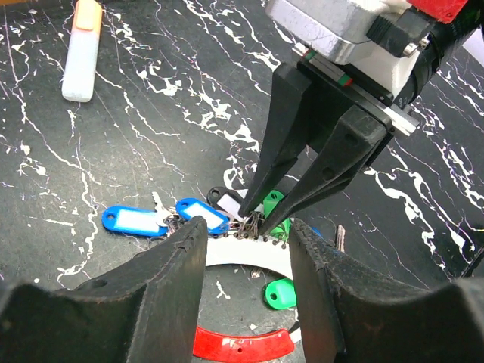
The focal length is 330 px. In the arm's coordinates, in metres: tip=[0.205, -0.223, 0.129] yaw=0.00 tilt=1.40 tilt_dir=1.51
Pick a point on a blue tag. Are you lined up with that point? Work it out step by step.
Blue tag: at (125, 219)
Going straight down, the gripper lands at: (197, 280)
Gap right in the picture ≈ -0.058 m
Gap up in the picture ≈ 0.039 m
Picture right, in the arm's axes = (cos(yaw), sin(yaw)) = (cos(0.00), sin(0.00)) = (1.000, 0.000)
Picture up, in the arm's axes = (-sin(yaw), cos(yaw)) = (0.000, 1.000)
Move = gap right × picture right + gap up × picture up = -0.058 × (1.000, 0.000) + 0.039 × (0.000, 1.000) = (-0.058, 0.039) m
Target = tip + move = (0.205, -0.223) + (-0.058, 0.039) = (0.147, -0.184) m
Distance to move = √((-0.058)² + 0.039²) = 0.070 m
Lined up (within 0.02 m)? 0.070 ≥ 0.02, so no
